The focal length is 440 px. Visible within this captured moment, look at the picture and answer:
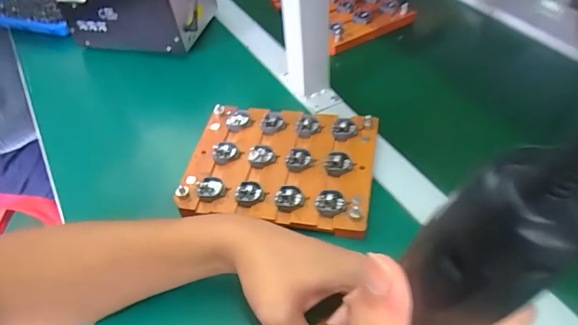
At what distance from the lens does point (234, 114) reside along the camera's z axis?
0.506m

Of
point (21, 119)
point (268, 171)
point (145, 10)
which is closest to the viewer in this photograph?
point (268, 171)

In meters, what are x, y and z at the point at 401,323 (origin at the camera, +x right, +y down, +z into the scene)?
(0.042, 0.060, 0.164)

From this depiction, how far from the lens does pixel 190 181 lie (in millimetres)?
448

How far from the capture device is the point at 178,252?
330 millimetres

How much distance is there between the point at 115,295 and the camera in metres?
0.345

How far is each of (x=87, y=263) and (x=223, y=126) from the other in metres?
0.219

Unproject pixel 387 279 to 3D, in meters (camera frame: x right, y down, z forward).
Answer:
(0.036, 0.043, 0.161)

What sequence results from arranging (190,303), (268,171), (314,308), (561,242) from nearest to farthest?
(561,242) < (314,308) < (190,303) < (268,171)

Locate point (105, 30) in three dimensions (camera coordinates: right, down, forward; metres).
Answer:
(-0.265, -0.190, 0.631)

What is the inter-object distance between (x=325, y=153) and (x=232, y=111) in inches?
5.00

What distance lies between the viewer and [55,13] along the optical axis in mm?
744

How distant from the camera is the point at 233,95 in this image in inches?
23.60

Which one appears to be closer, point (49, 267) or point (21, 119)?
point (49, 267)

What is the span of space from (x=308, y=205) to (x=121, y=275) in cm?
17.2

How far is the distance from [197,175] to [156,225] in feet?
0.380

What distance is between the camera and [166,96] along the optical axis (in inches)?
24.66

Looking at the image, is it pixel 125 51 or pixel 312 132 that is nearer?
pixel 312 132

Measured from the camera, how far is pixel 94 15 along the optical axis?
0.614m

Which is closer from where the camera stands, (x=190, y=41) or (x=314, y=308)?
(x=314, y=308)

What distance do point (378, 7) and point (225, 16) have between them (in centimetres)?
24.3

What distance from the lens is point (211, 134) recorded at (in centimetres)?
49.7

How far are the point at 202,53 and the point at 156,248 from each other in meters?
0.368
